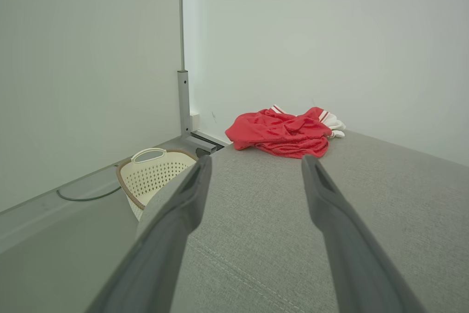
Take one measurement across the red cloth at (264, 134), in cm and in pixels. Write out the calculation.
Real span: about 21.2 cm
Endpoints: (227, 136), (331, 131)
Span in pixels = sqrt((331 - 227)^2 + (136 - 131)^2) = 104 px
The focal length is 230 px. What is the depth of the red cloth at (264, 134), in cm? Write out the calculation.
Depth = focal length * real span / span in pixels = 230 * 21.2 / 104 = 46.9 cm
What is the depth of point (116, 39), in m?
0.70
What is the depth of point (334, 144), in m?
0.48
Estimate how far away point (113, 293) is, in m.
0.05
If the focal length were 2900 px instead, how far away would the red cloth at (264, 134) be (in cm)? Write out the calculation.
Depth = focal length * real span / span in pixels = 2900 * 21.2 / 104 = 591.2 cm
